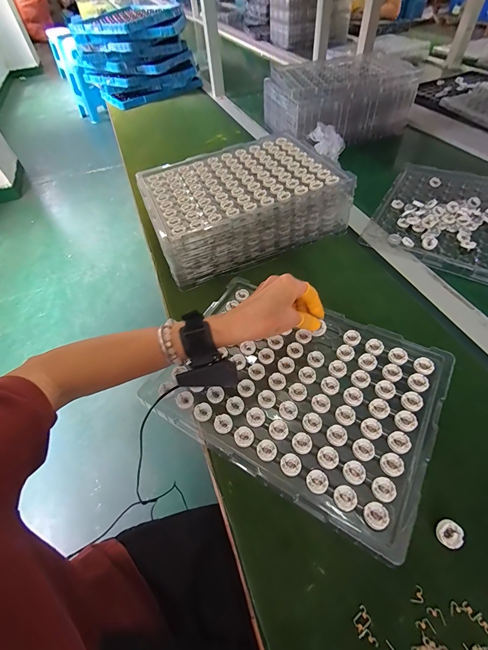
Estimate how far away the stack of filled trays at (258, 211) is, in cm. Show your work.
Edge pixels: (161, 249), (355, 177)
Real size ≈ 41.0 cm
Size in pixels = sqrt((355 - 161)^2 + (249 - 177)^2) = 207 px
Focal length ≈ 300 px
Distance from the camera = focal length * real size / size in pixels = 300 * 41.0 / 207 = 59.4 cm
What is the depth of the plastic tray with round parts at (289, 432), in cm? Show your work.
Edge pixels: (157, 406), (402, 564)
Real size ≈ 39.0 cm
Size in pixels = sqrt((402 - 157)^2 + (564 - 406)^2) = 292 px
Distance from the camera = focal length * real size / size in pixels = 300 * 39.0 / 292 = 40.1 cm
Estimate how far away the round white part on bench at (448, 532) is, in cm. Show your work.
Edge pixels: (449, 519), (449, 549)
Real size ≈ 3.0 cm
Size in pixels = 549 - 519 = 30 px
Distance from the camera = focal length * real size / size in pixels = 300 * 3.0 / 30 = 30.0 cm
